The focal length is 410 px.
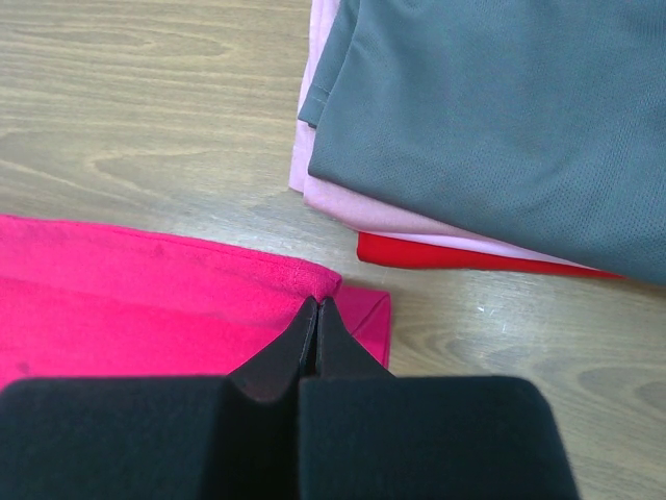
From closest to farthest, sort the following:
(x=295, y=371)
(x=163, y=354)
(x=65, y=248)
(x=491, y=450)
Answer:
(x=491, y=450)
(x=295, y=371)
(x=163, y=354)
(x=65, y=248)

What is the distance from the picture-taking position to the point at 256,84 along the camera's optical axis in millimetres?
272

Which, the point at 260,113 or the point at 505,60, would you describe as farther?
the point at 260,113

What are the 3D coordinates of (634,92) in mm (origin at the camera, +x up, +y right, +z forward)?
(63, 118, 159)

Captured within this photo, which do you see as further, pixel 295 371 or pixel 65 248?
pixel 65 248

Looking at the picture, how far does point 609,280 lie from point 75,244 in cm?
33.4

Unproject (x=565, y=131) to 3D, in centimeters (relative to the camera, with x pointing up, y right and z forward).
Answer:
(4.9, 9.3, 16.5)

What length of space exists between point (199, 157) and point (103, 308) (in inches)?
4.81

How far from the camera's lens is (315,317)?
0.124 meters

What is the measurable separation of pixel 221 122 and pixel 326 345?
222mm

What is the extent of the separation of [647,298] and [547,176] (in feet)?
0.320

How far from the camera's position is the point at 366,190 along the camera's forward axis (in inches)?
7.96

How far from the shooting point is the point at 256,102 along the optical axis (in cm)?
27.1

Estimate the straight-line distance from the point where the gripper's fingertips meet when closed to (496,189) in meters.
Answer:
0.091

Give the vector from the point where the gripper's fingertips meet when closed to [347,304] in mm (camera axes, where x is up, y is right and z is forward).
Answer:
(-9, 12, 75)

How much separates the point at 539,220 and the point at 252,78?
0.204 metres

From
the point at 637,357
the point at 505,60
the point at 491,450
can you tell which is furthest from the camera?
the point at 637,357

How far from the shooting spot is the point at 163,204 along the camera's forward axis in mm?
278

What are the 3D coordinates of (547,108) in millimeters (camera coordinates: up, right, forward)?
(59, 88, 168)

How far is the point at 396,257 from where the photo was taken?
0.225m

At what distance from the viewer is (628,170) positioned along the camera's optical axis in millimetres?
156

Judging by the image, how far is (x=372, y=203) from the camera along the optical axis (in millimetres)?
209

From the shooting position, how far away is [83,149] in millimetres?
301

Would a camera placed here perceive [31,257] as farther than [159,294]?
Yes

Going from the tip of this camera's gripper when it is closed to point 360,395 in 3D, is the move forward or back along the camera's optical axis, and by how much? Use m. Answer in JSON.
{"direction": "back", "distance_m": 0.116}

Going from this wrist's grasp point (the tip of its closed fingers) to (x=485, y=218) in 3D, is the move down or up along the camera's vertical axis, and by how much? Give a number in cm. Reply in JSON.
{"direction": "up", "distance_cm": 3.4}

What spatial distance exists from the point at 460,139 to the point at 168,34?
0.238 m
